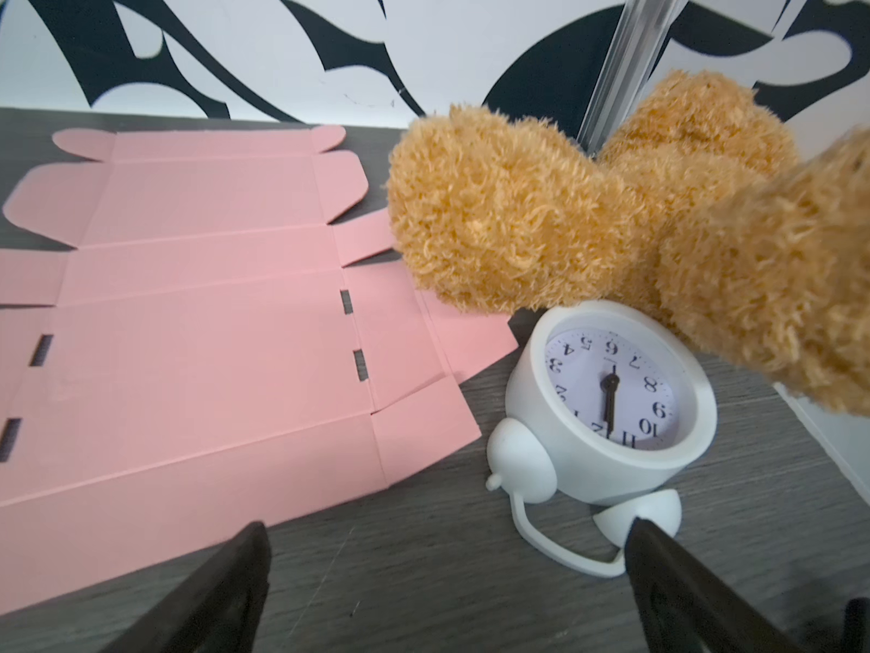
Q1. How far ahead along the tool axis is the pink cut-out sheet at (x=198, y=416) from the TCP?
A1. 3 inches

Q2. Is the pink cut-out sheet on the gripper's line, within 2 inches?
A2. No

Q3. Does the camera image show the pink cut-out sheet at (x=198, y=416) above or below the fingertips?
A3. Above

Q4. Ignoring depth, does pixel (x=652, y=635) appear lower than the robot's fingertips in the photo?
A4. Yes

